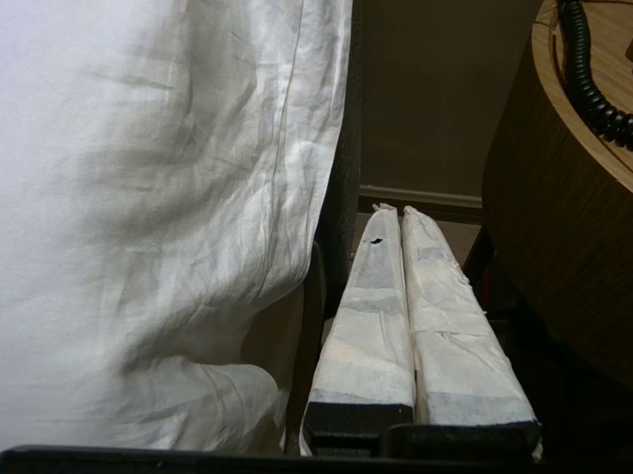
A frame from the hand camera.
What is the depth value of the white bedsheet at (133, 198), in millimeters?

That's 181 mm.

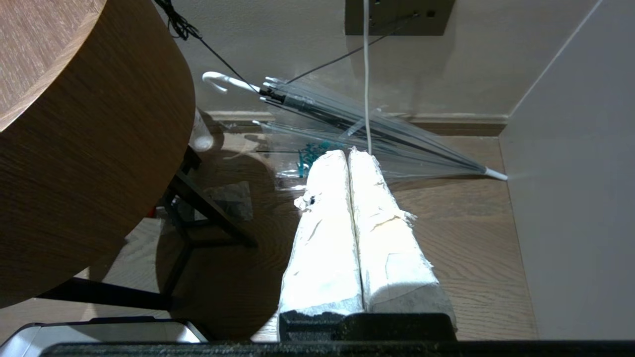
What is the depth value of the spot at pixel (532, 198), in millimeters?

That's 649 mm.

